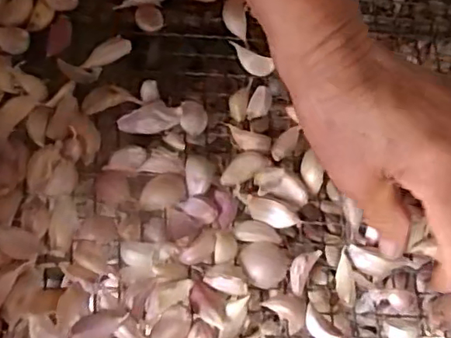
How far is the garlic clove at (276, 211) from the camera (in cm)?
33.0
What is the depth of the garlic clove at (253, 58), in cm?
36.2
